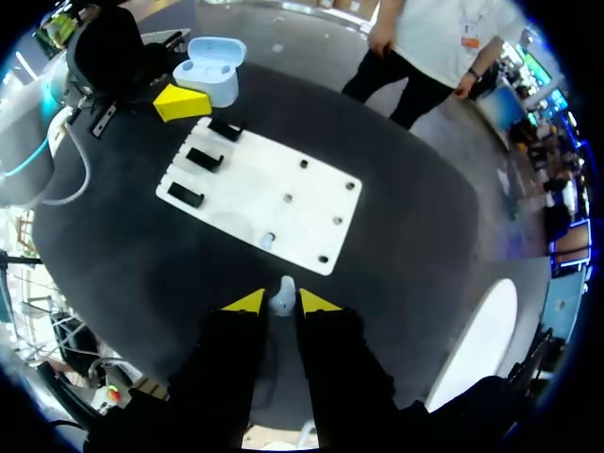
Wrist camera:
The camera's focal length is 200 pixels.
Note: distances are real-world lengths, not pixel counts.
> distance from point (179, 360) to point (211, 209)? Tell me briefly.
Roughly 26 cm.
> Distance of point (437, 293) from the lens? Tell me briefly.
Its depth is about 30 cm.
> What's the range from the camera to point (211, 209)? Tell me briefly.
The camera is 27 cm from point (211, 209).
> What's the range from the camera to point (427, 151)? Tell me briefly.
Roughly 35 cm.
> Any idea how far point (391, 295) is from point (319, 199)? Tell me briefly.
It's about 20 cm.
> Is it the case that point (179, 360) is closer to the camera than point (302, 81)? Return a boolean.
true
